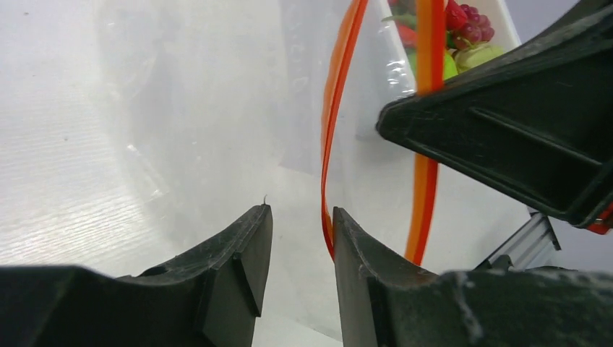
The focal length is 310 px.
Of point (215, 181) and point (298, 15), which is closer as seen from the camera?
point (215, 181)

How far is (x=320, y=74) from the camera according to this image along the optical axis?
0.46 meters

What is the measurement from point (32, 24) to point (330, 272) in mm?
397

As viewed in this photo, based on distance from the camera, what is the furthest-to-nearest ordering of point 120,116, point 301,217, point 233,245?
1. point 301,217
2. point 120,116
3. point 233,245

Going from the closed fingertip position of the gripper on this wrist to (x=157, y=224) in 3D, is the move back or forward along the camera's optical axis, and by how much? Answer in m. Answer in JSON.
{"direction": "forward", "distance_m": 0.154}

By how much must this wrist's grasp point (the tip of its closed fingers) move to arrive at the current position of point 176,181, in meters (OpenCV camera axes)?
(-0.134, -0.012, 0.172)

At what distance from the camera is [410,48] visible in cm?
34.3

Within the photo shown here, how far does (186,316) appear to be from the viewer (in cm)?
5.6

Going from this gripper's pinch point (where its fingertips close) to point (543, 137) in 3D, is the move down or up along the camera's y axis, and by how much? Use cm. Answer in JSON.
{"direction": "up", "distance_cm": 3.2}

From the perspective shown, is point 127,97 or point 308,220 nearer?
point 127,97

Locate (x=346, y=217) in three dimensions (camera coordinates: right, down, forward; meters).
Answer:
(0.015, 0.016, 0.127)

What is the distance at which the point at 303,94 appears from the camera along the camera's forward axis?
43.3 cm

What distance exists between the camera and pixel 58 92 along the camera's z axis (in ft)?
0.94

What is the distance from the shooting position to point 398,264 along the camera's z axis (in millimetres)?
83

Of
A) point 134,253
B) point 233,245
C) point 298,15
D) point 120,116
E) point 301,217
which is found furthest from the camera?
point 298,15

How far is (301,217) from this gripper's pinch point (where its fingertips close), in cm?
23.9

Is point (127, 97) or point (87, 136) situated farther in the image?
point (127, 97)

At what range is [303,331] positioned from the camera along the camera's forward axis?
0.35 metres

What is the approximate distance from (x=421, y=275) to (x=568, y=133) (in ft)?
0.31

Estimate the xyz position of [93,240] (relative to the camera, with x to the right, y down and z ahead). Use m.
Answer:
(-0.192, 0.056, 0.274)

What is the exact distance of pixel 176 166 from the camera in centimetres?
32.5

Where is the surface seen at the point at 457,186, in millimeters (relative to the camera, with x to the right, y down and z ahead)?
(266, 17, 565)

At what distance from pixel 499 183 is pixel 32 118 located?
0.36m

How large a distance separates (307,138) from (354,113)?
0.244 ft

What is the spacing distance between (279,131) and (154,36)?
0.573 ft

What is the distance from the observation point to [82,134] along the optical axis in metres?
0.29

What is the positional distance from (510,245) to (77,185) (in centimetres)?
69.6
